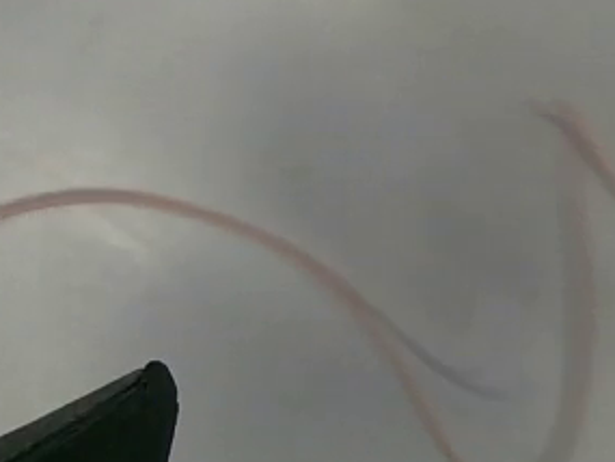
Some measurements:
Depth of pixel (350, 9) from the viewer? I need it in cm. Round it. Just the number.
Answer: 28
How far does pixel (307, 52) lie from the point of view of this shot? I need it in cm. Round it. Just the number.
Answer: 29
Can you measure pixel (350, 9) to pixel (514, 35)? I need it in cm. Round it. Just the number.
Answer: 6
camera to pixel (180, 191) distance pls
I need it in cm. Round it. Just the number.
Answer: 30
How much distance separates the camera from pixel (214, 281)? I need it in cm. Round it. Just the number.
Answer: 30
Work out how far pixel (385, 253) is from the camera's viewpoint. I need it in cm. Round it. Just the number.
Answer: 30
